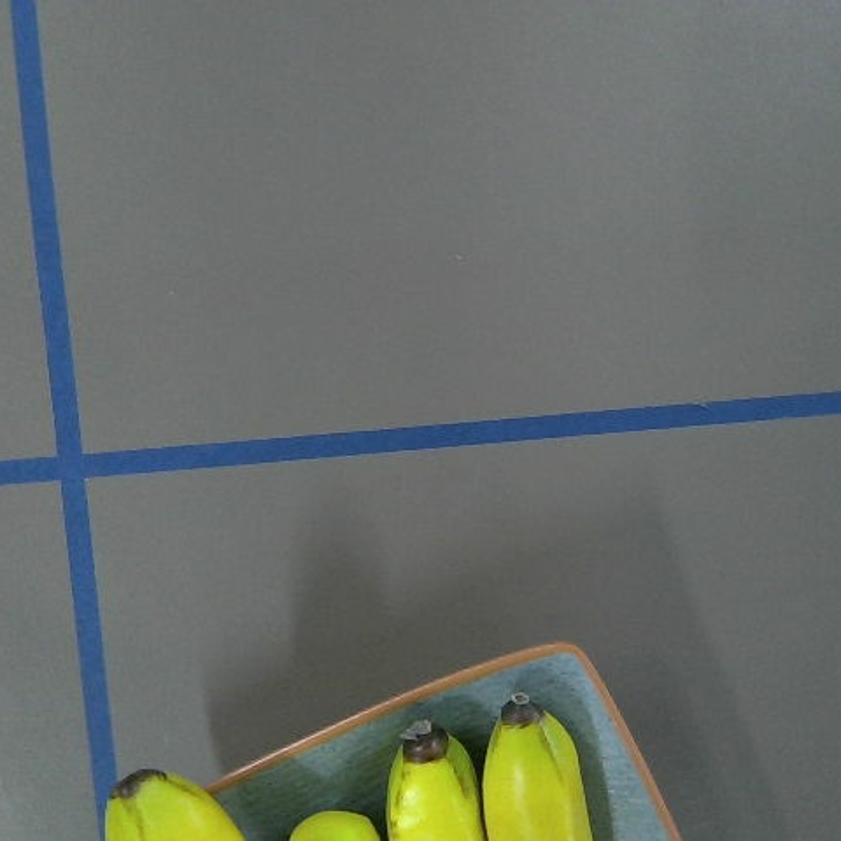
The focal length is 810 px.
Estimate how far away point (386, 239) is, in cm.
34.3
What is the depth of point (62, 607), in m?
0.34
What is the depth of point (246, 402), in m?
0.34
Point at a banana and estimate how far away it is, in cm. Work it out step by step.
Position in the image: (535, 801)
Endpoints: (484, 766), (579, 766)
Size in pixels = 579 - 484 = 95 px
Actual size ≈ 3.4 cm
Depth = focal length × actual size / size in pixels = 810 × 3.4 / 95 = 29.0 cm
